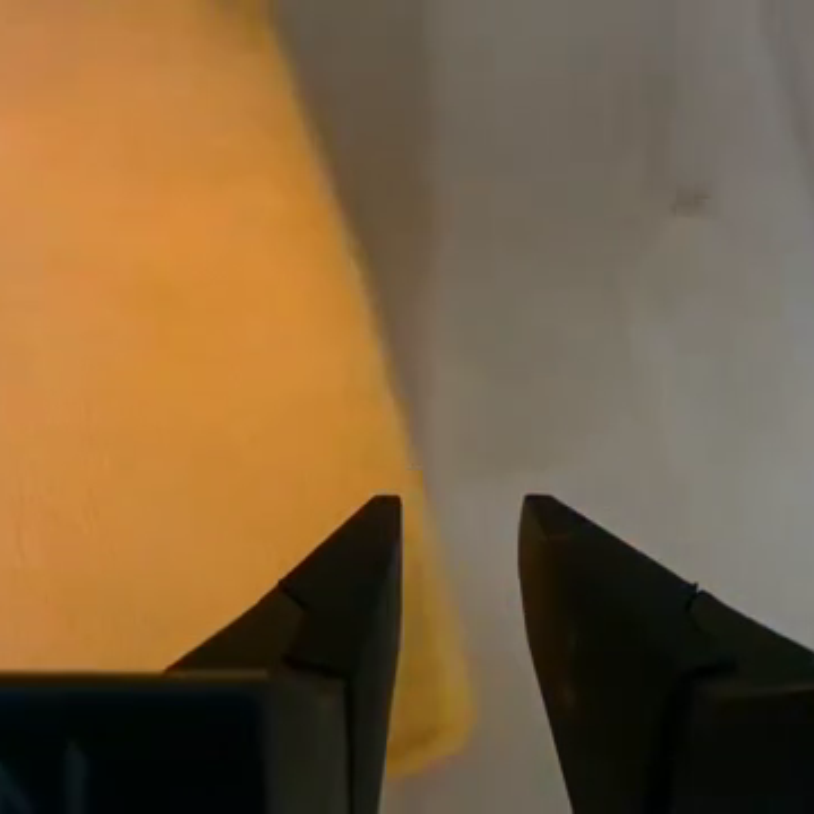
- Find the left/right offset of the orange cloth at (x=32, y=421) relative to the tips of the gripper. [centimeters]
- Left by 9.3 cm.
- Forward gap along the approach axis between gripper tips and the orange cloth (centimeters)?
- Approximately 6.0 cm.
